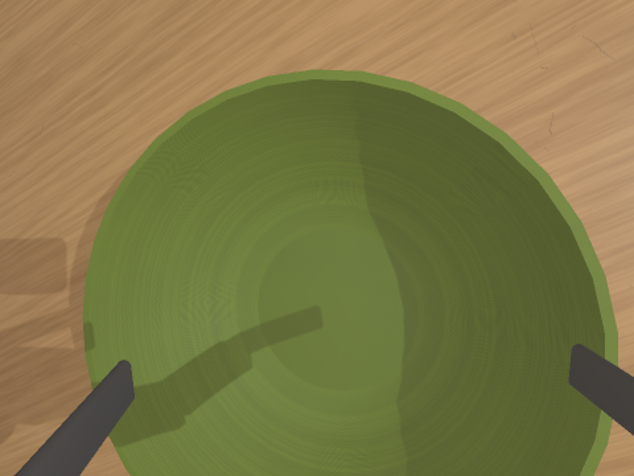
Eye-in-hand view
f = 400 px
Give me the direct distance from the spot at x=190, y=127 to the bowl at x=346, y=291. Reply in plain English.
=> 9.4 centimeters or so.
Okay, the spot at x=318, y=135 versus the bowl at x=346, y=291: which one's closer to the camera? Reply in plain English.
=> The spot at x=318, y=135 is the nearer one.
Please report the distance between the lens and the spot at x=313, y=405. Reply in plain English.
=> That's 18.3 centimeters.
Which object lies further away from the lens, the spot at x=23, y=274 or the spot at x=190, y=127? Reply in plain English.
=> The spot at x=23, y=274.
From the camera, how far is the spot at x=172, y=155? Reply in plain English.
=> Depth: 14.5 centimeters.
From where this photo was taken, how far away is the spot at x=361, y=471? Reply in plain English.
=> It's about 16.5 centimeters away.
